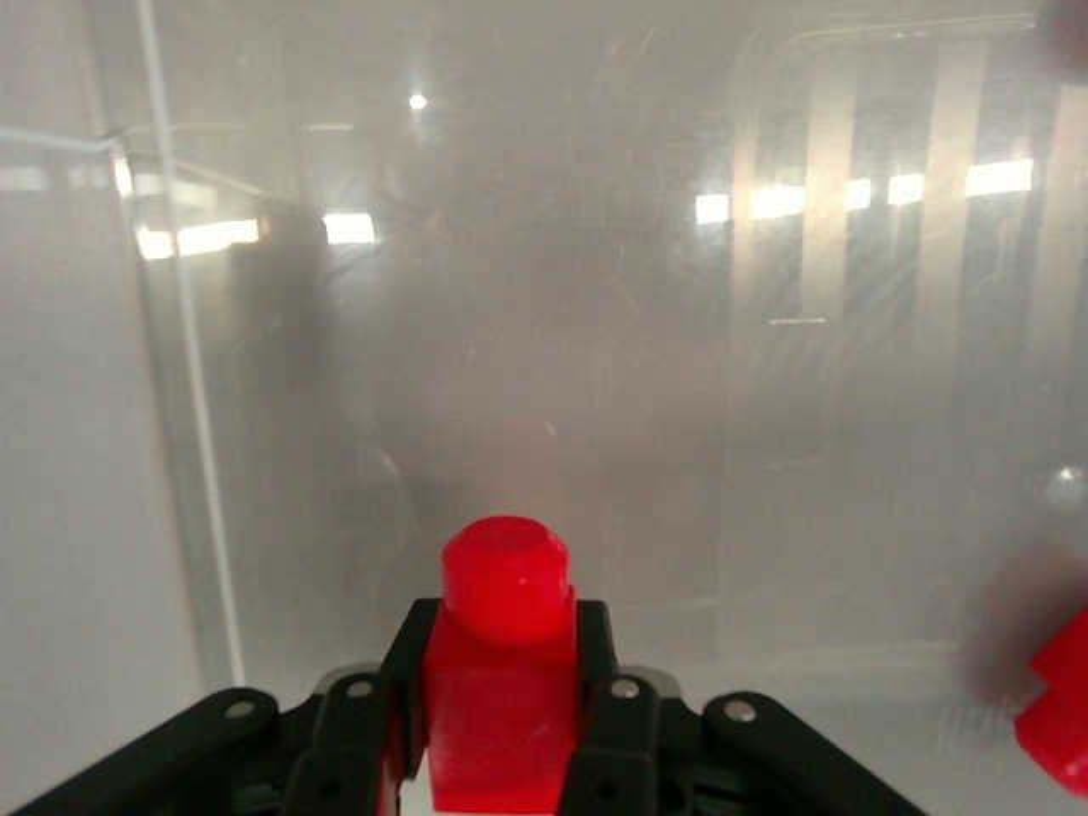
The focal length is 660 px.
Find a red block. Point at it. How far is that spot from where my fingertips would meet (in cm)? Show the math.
Where the fingertips would meet: pixel (508, 664), depth ~ 16.4 cm
Red block: pixel (505, 697), depth ~ 12.7 cm
Ahead = object depth - fingertip depth = 12.7 - 16.4 = -3.7 cm
Right of the fingertips ~ 0.2 cm
Down from the fingertips ~ -0.7 cm
Distance = sqrt(ahead**2 + right**2 + down**2) = sqrt((-3.7)**2 + 0.2**2 + (-0.7)**2) = 3.8 cm
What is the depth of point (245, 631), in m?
0.198
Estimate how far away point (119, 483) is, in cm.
18.8
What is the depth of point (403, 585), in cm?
19.3
